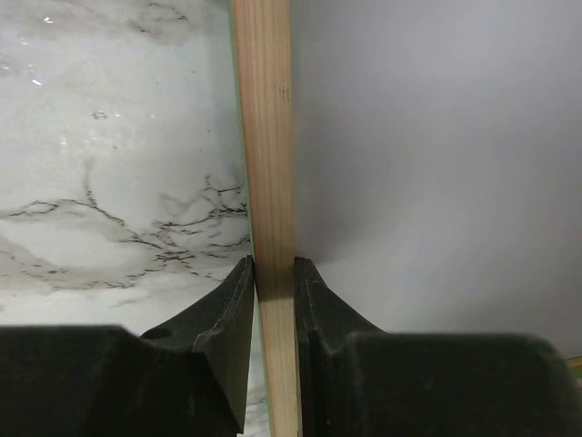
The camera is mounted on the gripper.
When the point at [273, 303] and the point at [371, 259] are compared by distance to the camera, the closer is the point at [273, 303].
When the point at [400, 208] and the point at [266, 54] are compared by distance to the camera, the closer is the point at [266, 54].
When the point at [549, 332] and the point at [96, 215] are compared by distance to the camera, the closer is the point at [96, 215].
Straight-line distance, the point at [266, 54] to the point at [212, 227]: 0.07 m.
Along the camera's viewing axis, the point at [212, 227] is 0.14 m out.
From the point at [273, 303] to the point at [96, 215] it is 0.08 m.
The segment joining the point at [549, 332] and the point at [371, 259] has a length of 0.18 m.
